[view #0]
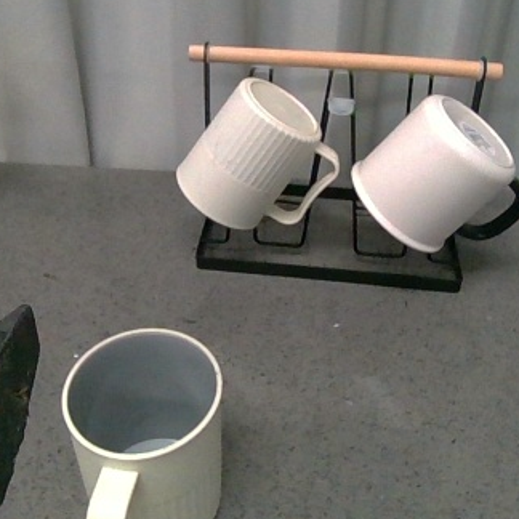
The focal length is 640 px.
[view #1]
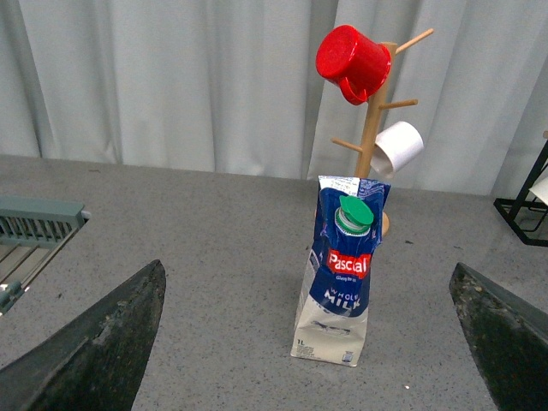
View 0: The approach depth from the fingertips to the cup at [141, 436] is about 19 cm.
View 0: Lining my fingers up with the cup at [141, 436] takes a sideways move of 7 cm left.
